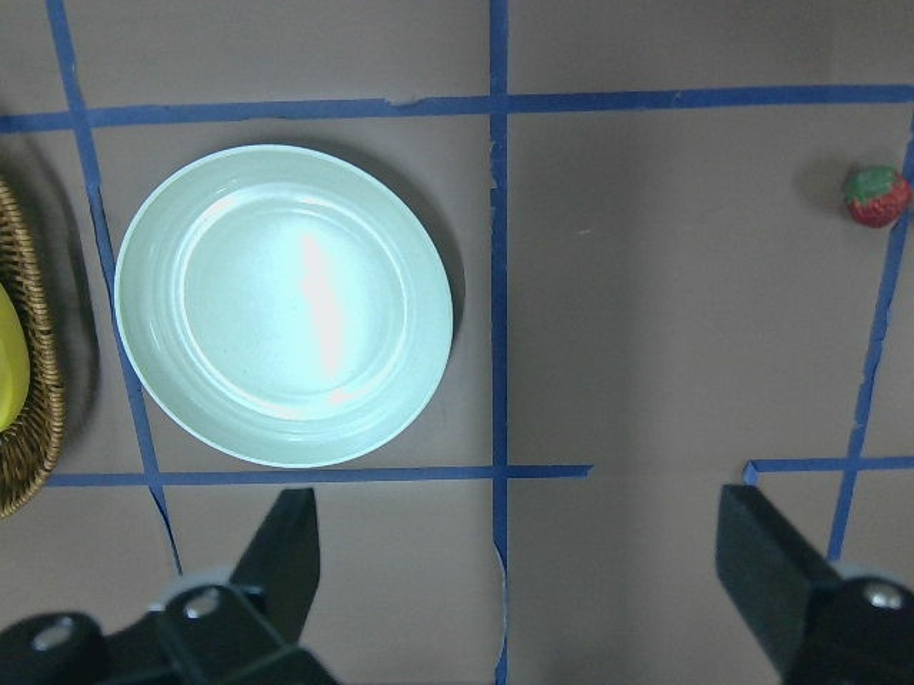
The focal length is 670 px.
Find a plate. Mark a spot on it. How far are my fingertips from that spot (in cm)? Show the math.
Where the fingertips would meet: pixel (515, 502), depth ≈ 15.9 cm
Plate: pixel (283, 310), depth ≈ 40.8 cm
Ahead = object depth − fingertip depth = 40.8 − 15.9 = 24.9 cm
Right of the fingertips ≈ -12.4 cm
Down from the fingertips ≈ -5.7 cm
Distance = √(ahead² + right² + down²) = √(24.9² + (-12.4)² + (-5.7)²) = 28.4 cm
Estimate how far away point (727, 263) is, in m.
0.402
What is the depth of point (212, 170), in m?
0.367
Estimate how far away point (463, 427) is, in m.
0.442
